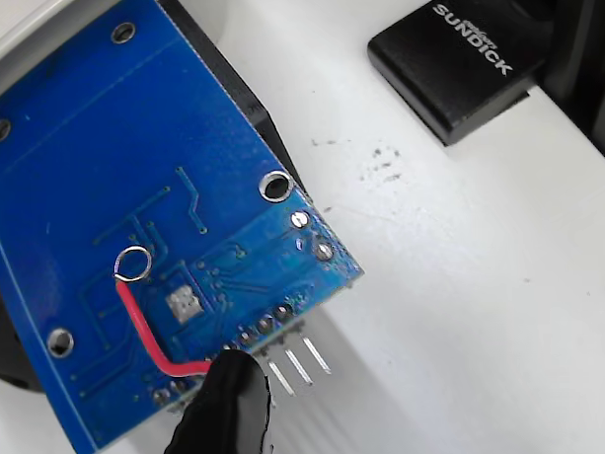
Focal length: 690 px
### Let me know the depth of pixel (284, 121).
24.8 cm

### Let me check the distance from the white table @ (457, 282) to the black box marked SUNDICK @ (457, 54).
8.0 cm

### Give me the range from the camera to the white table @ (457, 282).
21.8 cm

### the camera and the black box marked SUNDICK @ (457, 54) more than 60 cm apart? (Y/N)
N

